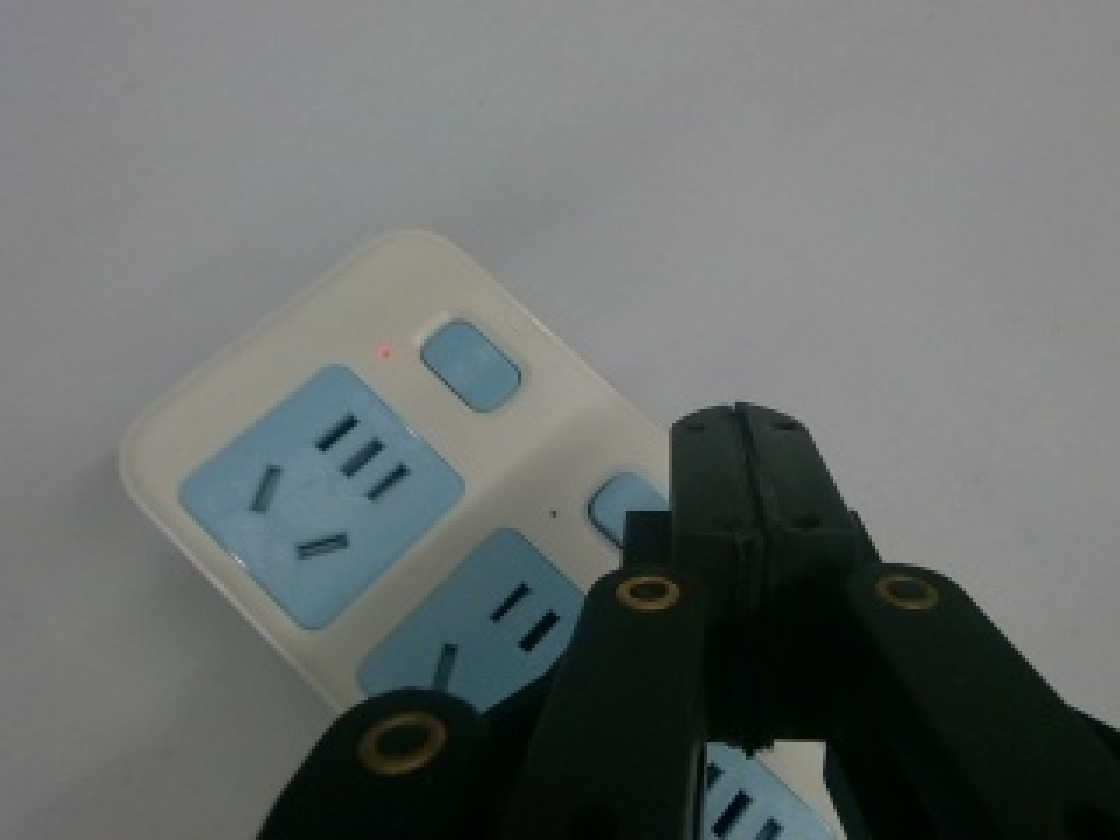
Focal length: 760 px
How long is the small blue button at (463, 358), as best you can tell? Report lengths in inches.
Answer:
0.7
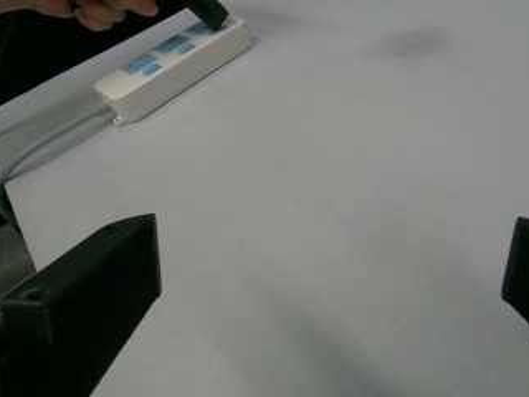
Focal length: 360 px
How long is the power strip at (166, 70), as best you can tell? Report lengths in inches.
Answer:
6.3
